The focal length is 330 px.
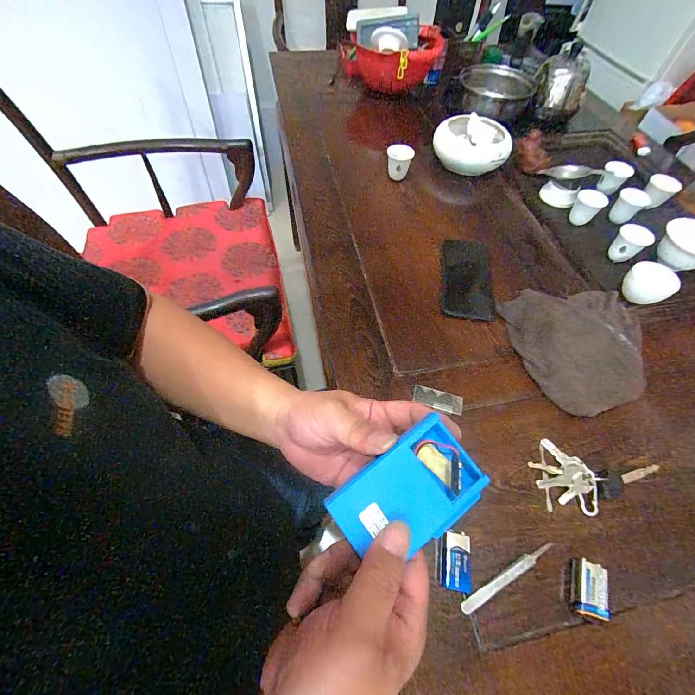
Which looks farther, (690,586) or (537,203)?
(537,203)

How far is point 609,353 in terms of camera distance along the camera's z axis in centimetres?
42.3

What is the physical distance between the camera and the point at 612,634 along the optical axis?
29.6 cm

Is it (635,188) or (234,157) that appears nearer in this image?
(635,188)

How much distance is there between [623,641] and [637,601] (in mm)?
40

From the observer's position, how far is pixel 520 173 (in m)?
0.677

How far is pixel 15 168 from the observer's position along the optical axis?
739mm

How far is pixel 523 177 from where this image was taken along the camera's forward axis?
2.210 feet

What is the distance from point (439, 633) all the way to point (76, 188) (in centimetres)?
111.2

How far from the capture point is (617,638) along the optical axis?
11.59 inches

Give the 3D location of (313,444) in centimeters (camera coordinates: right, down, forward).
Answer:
(-2.8, 8.2, 28.1)

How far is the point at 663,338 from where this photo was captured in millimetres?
483

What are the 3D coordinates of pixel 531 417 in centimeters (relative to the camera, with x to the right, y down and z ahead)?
(22.5, 8.6, 40.5)

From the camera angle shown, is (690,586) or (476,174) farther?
(476,174)

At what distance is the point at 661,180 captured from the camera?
0.606 metres

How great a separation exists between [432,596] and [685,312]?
0.557 m

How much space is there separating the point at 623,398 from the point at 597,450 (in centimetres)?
7.1

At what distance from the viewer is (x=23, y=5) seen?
3.373 ft

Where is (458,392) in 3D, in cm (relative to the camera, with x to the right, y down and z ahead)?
(14.2, 5.7, 42.1)

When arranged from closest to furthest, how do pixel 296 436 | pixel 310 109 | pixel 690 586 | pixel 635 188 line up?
pixel 296 436 < pixel 690 586 < pixel 635 188 < pixel 310 109

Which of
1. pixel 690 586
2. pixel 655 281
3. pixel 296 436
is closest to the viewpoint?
pixel 296 436

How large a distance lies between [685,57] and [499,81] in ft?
2.643

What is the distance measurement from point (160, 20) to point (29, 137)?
79.1 centimetres
